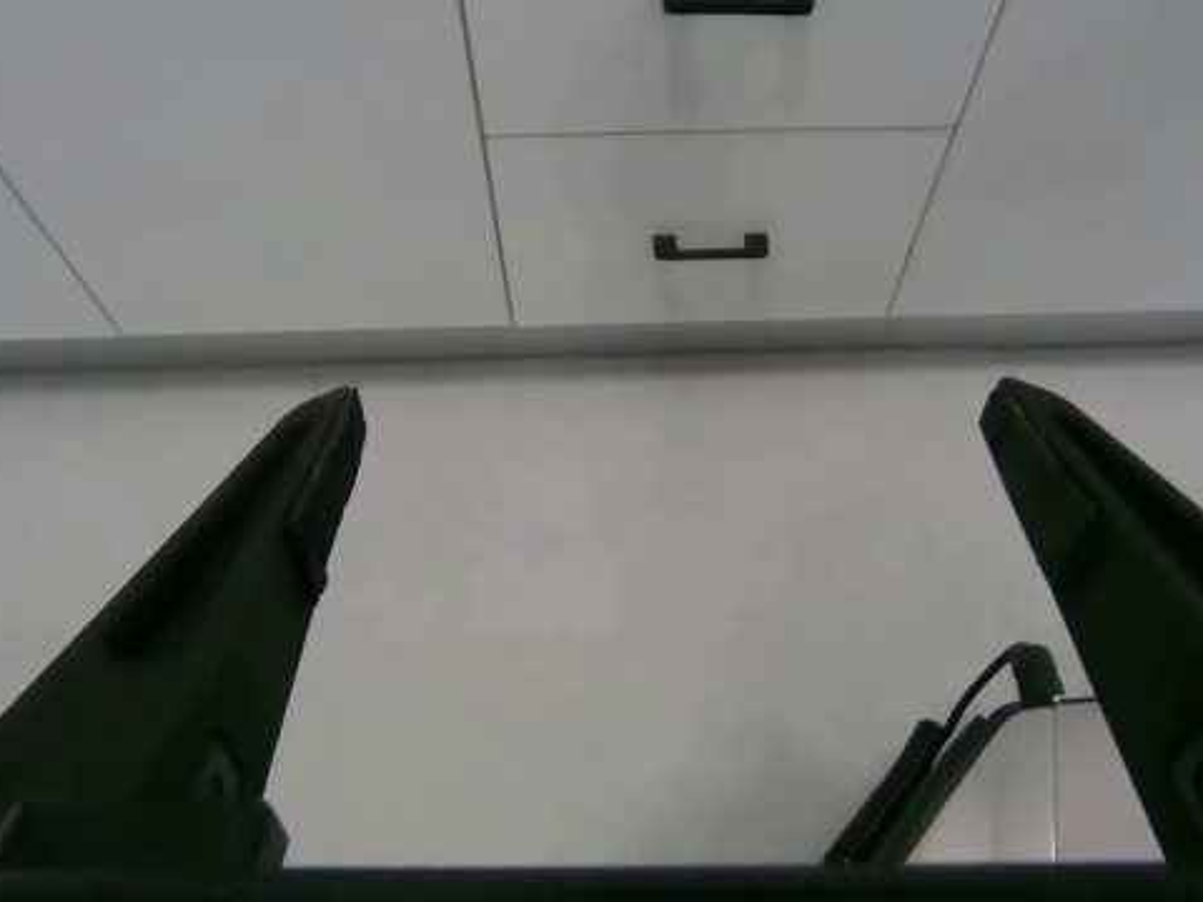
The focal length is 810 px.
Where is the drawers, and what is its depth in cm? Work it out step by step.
Pixel: (572, 226)
Edges: (501, 231), (912, 224)
Size in the image = sqrt((912 - 501)^2 + (231 - 224)^2) = 411 px
Real size ≈ 34.3 cm
Depth = focal length * real size / size in the image = 810 * 34.3 / 411 = 67.6 cm
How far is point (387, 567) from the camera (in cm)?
71.4
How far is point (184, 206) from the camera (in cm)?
64.5
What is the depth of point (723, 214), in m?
0.660
